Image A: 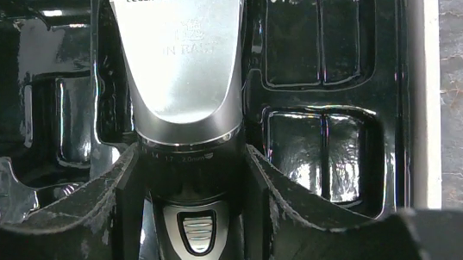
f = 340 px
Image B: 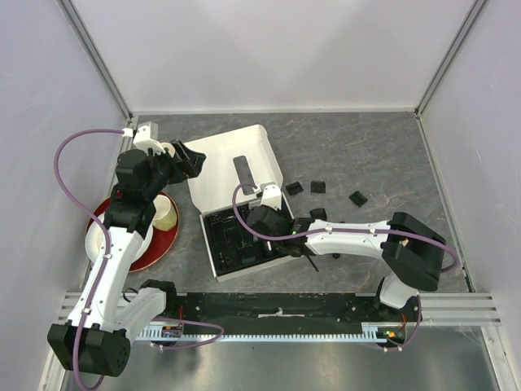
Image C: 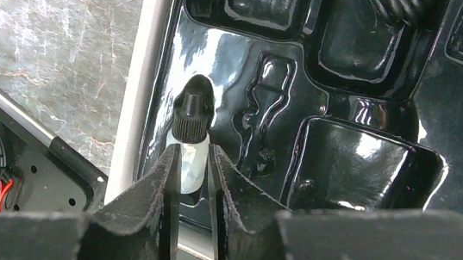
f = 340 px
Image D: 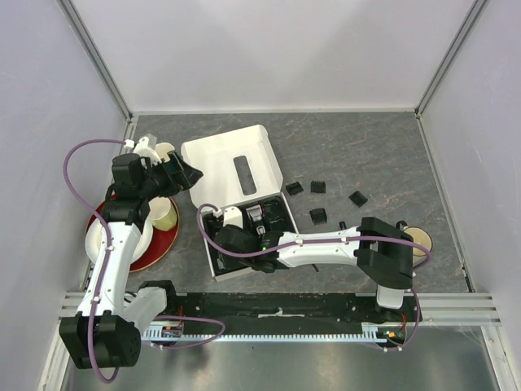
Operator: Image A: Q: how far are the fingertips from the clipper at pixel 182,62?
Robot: about 5.9 centimetres
